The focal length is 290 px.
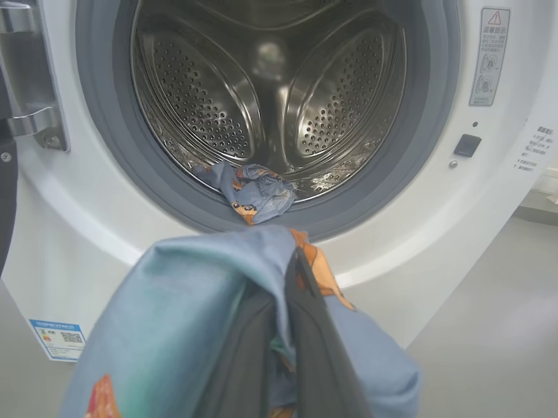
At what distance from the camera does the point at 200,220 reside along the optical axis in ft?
1.098

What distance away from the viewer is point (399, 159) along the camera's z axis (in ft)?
1.012

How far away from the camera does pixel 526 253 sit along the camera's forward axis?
103.5cm

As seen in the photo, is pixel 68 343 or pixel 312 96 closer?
pixel 68 343

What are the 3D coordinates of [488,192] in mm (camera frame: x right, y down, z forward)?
(237, -19, 312)

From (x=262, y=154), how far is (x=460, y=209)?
42.8cm

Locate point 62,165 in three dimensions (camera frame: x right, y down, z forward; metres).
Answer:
(-0.209, -0.042, 0.277)

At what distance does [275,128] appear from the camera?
610 mm

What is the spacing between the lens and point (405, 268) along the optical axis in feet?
1.198

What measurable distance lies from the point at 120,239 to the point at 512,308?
3.227 ft

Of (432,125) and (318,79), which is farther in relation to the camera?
(318,79)

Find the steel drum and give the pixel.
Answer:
(197,104)

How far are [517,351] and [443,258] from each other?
54.0 cm

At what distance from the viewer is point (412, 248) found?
1.163 feet

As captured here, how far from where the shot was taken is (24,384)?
0.439 metres

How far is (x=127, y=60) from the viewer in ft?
0.895

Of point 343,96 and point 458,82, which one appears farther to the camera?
point 343,96

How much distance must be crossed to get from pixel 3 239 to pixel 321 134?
0.541 m
